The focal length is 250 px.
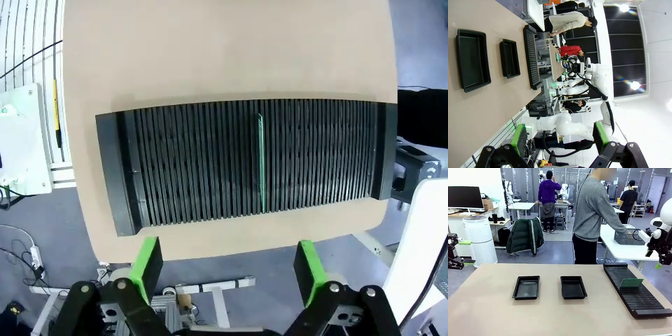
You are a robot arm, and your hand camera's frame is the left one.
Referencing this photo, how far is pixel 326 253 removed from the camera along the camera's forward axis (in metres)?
1.57

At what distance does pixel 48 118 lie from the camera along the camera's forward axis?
0.43 m

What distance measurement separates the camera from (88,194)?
36.4 centimetres

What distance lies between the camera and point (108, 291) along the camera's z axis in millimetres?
91

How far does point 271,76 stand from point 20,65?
1.753ft

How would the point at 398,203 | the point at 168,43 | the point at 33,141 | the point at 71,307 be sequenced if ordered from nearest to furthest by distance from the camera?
the point at 71,307, the point at 168,43, the point at 33,141, the point at 398,203

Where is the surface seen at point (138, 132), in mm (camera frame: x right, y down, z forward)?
(-120, -58, 333)

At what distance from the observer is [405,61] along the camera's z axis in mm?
1276

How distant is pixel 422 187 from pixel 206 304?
1.47 metres

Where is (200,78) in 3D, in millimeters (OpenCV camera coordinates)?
(-36, -139, 346)

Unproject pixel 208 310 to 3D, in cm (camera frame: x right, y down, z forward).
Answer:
(-10.6, 92.9, 153.6)

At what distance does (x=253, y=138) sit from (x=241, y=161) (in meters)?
0.04

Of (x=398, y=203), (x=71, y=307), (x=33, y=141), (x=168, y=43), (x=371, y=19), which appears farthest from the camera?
(x=398, y=203)

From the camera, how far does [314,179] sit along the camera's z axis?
392mm

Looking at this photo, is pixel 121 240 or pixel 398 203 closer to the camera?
pixel 121 240

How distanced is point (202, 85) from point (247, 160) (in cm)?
12.9

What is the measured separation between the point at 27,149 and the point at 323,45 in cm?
60.7

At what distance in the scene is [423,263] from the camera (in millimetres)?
585

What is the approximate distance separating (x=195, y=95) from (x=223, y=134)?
0.07m

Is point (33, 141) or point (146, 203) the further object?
point (33, 141)

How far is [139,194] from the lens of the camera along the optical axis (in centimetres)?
35.2

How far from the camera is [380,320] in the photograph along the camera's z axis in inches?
2.67

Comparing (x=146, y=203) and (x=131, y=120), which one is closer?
(x=131, y=120)
